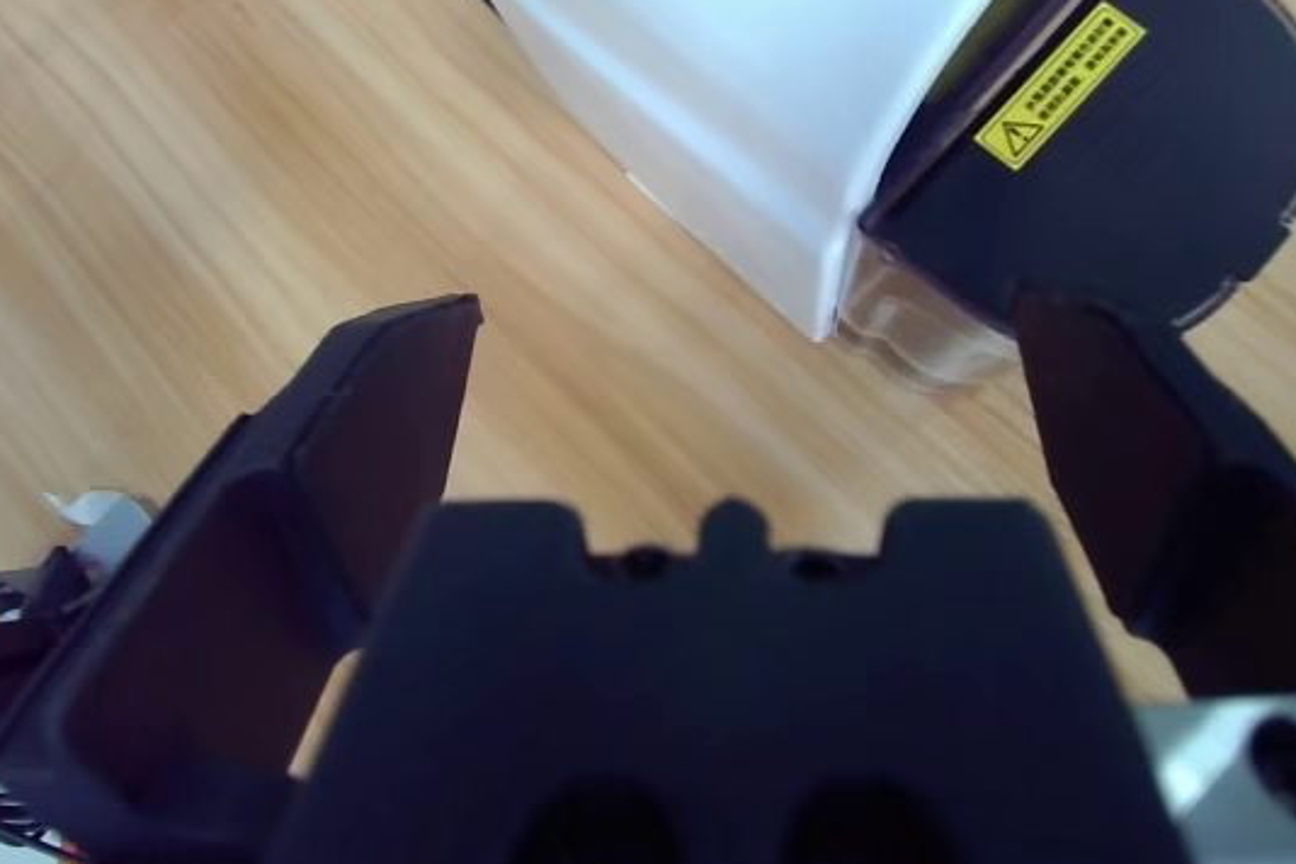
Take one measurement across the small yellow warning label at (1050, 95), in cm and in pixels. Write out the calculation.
Physical span: about 4.5 cm
Endpoints: (996, 153), (1124, 18)
Span in the image = sqrt((1124 - 996)^2 + (153 - 18)^2) = 186 px
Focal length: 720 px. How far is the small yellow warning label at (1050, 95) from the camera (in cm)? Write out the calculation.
Distance from the camera = focal length * physical span / span in the image = 720 * 4.5 / 186 = 17.4 cm
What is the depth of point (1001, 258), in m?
0.161
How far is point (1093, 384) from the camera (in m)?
0.098
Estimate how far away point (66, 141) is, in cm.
38.6
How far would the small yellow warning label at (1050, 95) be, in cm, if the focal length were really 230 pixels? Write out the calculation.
Distance from the camera = focal length * physical span / span in the image = 230 * 4.5 / 186 = 5.6 cm
